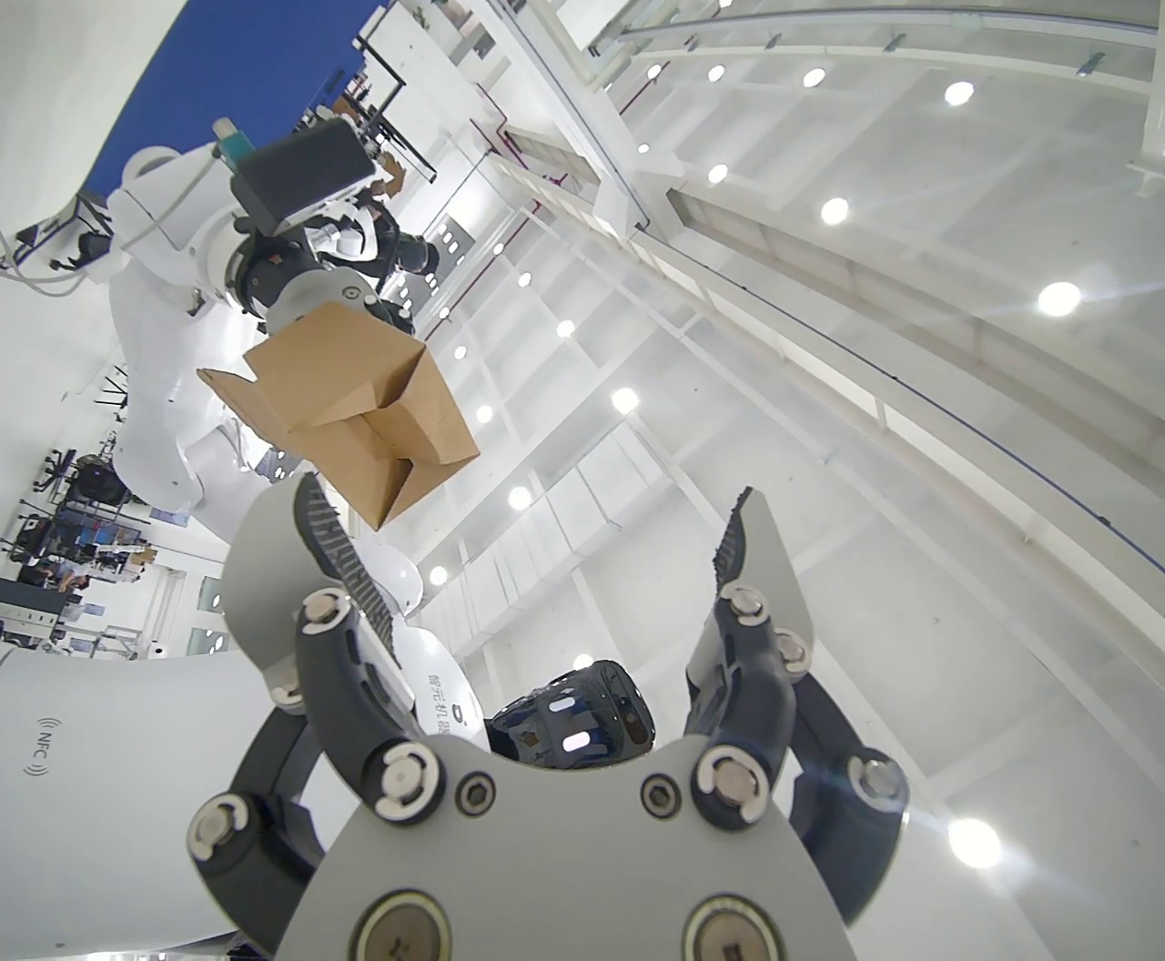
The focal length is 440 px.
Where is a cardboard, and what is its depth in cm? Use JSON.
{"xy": [346, 391], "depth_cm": 21.2}
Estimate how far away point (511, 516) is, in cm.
662.3
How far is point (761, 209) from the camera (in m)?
4.57
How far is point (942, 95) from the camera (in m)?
3.59
